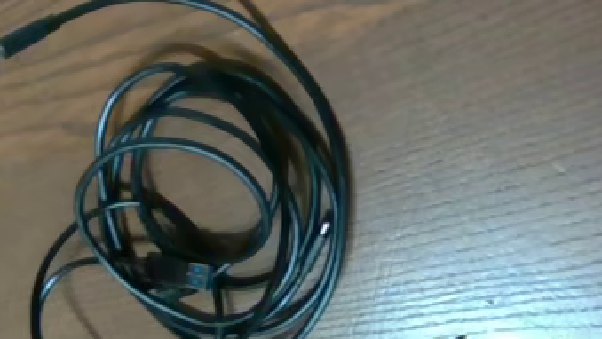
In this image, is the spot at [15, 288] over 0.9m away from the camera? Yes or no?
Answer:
no
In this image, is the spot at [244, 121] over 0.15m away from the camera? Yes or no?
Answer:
yes
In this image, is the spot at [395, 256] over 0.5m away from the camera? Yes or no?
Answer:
no
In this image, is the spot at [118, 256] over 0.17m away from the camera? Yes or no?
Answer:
yes
